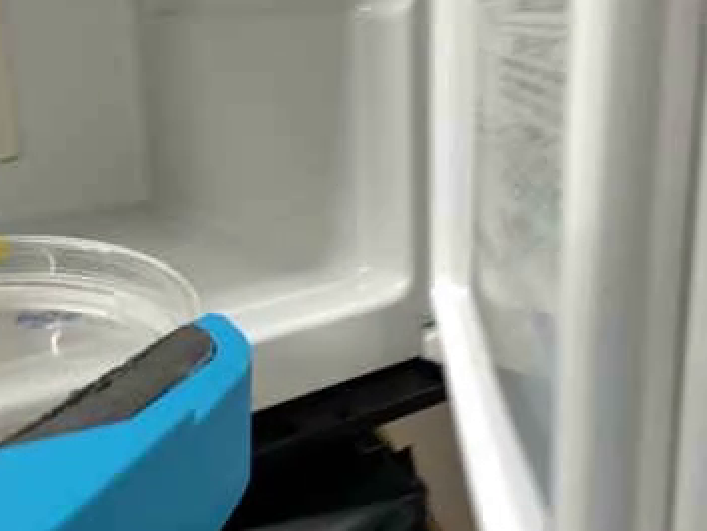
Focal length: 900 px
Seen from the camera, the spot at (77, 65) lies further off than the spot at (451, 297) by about 179 millimeters.
